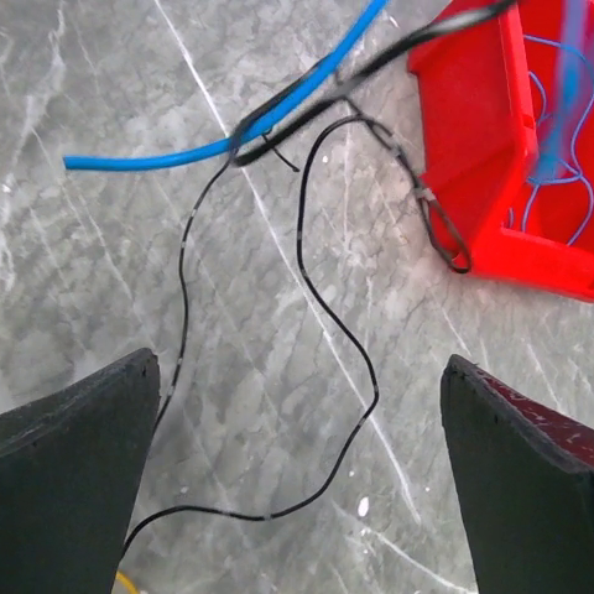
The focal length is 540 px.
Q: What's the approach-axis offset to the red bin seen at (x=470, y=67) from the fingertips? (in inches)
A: ~7.9 inches.
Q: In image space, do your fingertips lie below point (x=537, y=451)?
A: No.
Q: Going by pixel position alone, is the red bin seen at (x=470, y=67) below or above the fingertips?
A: Above.
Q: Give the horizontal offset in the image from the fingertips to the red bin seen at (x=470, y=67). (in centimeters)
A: 8.5 centimeters to the right.
